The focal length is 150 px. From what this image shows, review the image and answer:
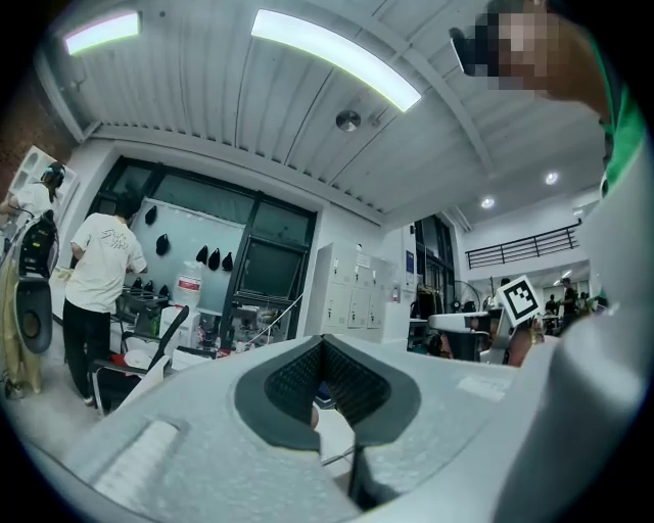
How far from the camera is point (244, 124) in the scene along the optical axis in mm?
1365

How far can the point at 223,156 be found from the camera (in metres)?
1.650

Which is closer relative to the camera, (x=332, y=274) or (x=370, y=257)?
(x=332, y=274)

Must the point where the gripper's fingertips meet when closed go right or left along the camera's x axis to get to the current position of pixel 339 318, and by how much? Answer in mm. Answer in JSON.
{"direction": "right", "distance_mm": 157}

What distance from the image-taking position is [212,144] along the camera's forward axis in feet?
5.100

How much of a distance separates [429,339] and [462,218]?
561.0cm

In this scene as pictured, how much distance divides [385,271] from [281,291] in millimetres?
1555

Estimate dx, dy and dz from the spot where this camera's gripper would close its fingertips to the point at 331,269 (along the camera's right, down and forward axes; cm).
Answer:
(7.0, 5.4, 154.9)

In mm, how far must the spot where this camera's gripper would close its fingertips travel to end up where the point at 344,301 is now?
1613

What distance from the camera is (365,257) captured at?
1.908 m

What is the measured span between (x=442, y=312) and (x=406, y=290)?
4.398ft

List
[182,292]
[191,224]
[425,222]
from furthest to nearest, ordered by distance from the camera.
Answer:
[425,222] → [191,224] → [182,292]

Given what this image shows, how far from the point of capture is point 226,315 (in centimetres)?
164.9

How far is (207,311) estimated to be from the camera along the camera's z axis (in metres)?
1.650

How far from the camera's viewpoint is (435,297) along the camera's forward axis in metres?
3.030

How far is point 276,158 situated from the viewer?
6.251 ft

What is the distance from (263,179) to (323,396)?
2.571 metres

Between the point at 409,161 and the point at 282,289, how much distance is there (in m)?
2.506

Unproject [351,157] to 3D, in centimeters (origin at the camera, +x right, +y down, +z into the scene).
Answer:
(34.2, -130.5, 176.7)

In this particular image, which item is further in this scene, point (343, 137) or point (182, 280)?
point (343, 137)

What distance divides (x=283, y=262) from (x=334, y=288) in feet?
3.377

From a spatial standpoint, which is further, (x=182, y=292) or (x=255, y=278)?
(x=255, y=278)

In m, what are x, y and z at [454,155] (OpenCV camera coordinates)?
(1.555, -1.243, 1.320)

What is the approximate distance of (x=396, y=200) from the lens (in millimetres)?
2396

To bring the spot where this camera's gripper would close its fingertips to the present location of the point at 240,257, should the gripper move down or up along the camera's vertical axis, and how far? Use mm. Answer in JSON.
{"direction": "up", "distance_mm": 70}

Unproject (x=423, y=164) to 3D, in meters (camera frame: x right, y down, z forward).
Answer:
(1.269, -1.209, 1.602)

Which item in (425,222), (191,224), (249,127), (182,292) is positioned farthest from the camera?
(425,222)
